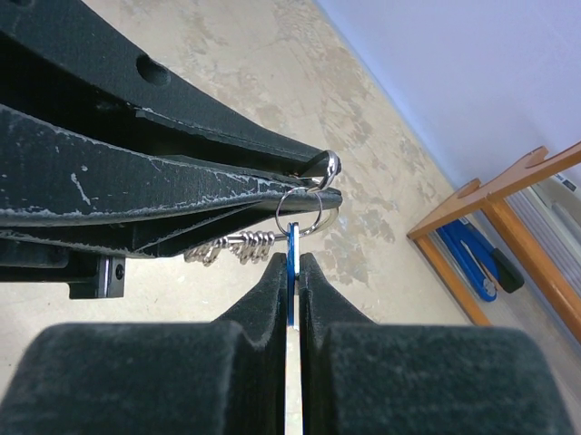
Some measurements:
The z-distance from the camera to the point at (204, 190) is 10.0 cm.
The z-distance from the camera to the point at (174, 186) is 9.3 cm.
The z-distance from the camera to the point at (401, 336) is 3.4 cm.
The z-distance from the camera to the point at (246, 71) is 54.3 cm.
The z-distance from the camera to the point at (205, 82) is 50.6 cm.
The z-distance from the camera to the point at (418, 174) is 61.0 cm.
